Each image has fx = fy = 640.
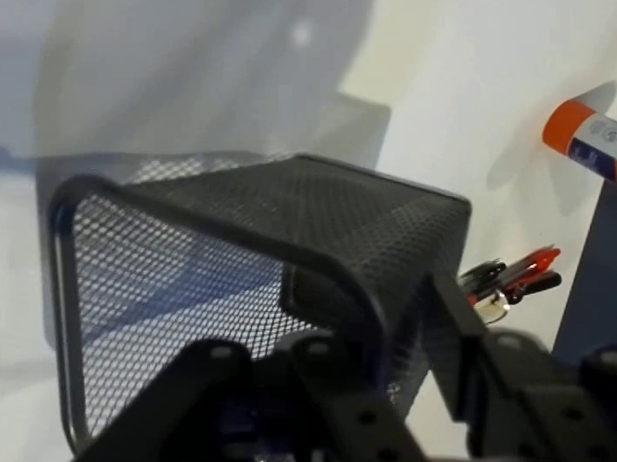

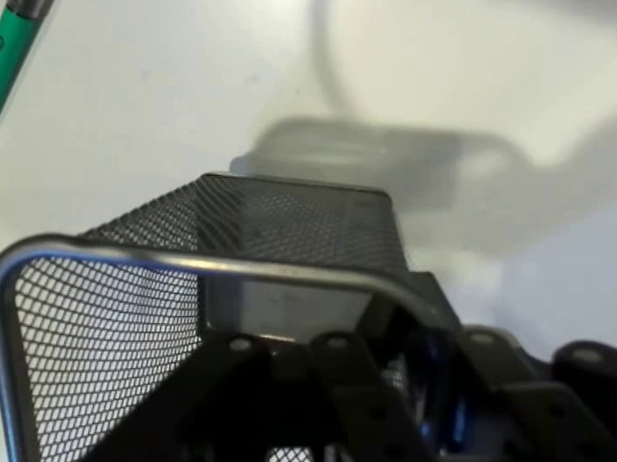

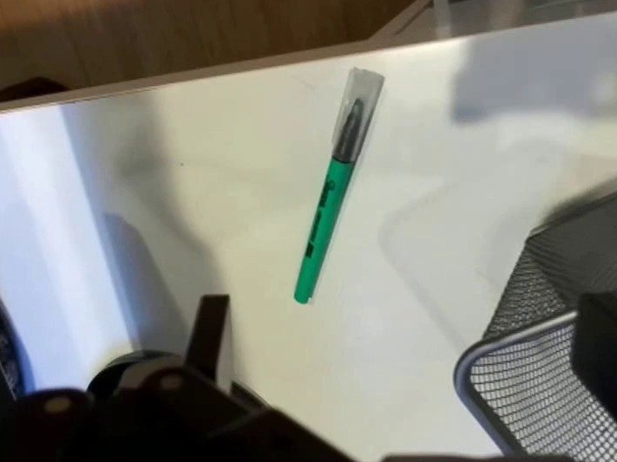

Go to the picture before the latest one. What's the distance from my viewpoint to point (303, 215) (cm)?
18.2 cm
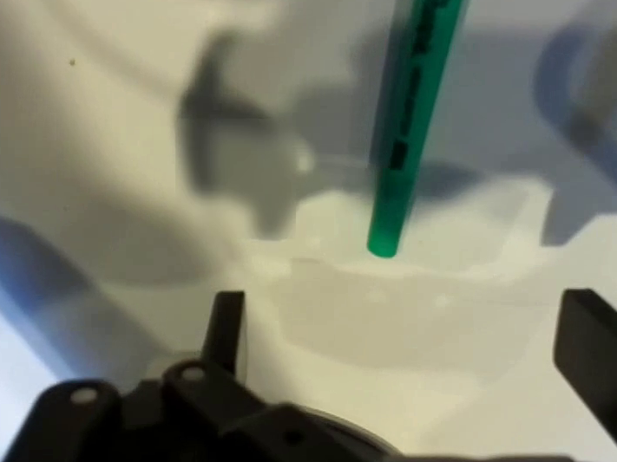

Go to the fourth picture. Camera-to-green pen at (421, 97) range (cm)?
15.4 cm
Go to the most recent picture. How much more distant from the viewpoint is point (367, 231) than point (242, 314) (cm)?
4.9 cm
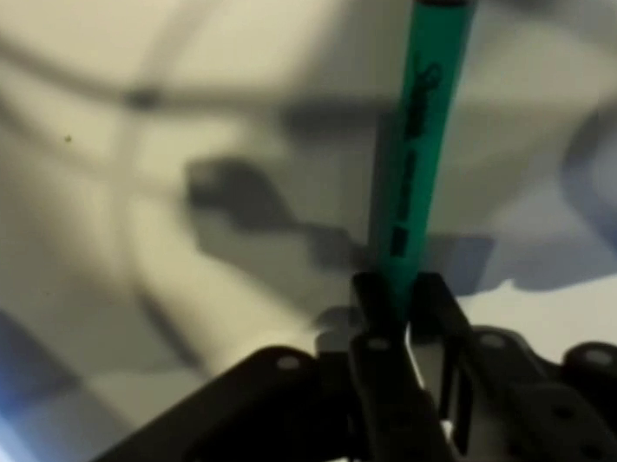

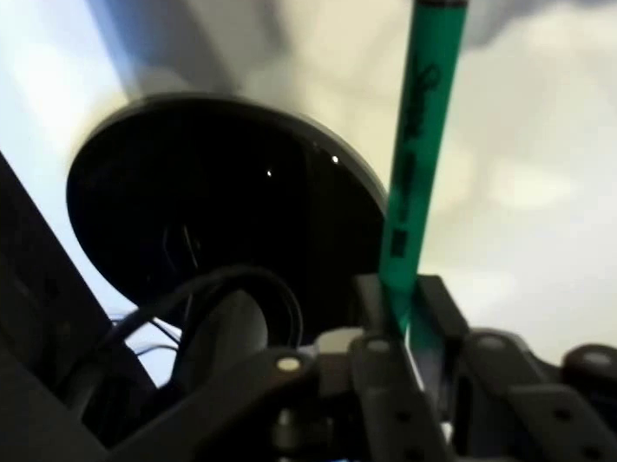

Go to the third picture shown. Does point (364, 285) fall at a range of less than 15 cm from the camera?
No
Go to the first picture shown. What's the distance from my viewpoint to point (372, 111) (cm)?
25.1 cm
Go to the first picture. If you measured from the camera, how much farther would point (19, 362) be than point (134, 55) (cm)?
3.9 cm
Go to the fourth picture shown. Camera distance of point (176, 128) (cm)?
17.1 cm
